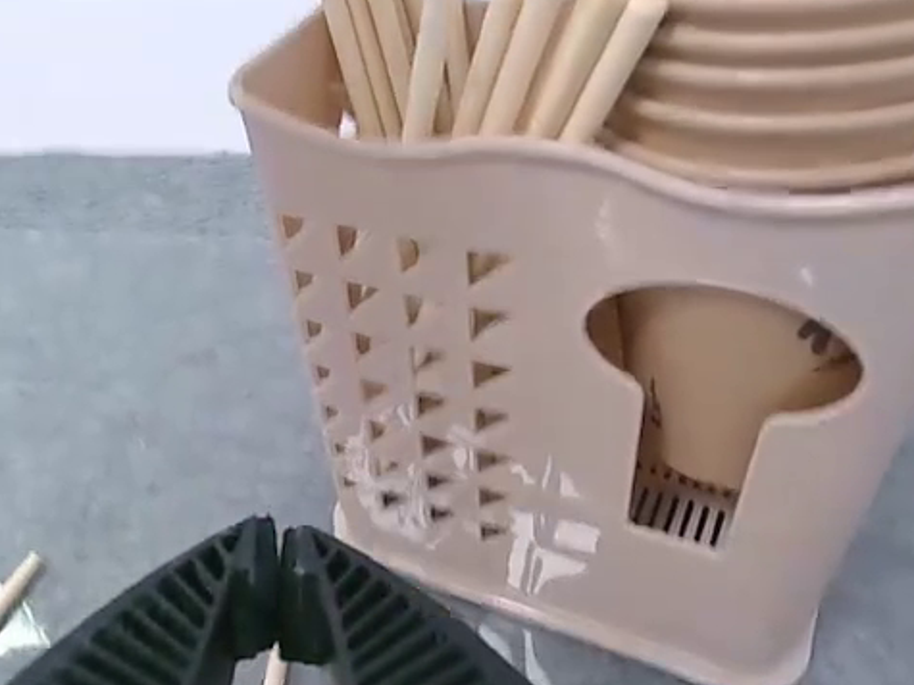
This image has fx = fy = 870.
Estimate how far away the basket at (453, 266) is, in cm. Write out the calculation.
True size ≈ 13.3 cm
Edges: (292, 289), (890, 457)
Size in pixels = √((890 - 292)² + (457 - 289)²) = 621 px
Distance = focal length · true size / size in pixels = 870 · 13.3 / 621 = 18.6 cm
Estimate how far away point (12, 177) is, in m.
0.523
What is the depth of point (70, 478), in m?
0.329
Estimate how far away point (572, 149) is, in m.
0.147
